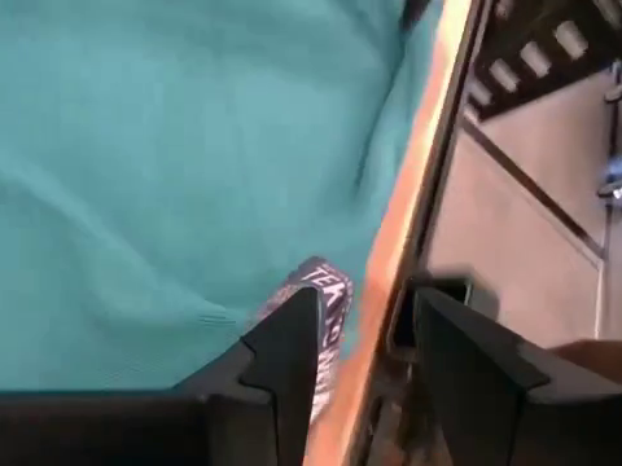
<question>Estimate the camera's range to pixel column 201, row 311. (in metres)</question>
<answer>0.207 m.</answer>
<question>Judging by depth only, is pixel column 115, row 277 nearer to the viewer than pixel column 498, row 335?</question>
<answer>No.</answer>
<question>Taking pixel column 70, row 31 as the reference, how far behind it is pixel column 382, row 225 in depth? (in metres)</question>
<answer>0.068 m.</answer>
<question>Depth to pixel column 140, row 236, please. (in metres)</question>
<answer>0.200 m.</answer>
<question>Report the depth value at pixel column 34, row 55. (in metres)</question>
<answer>0.193 m.</answer>
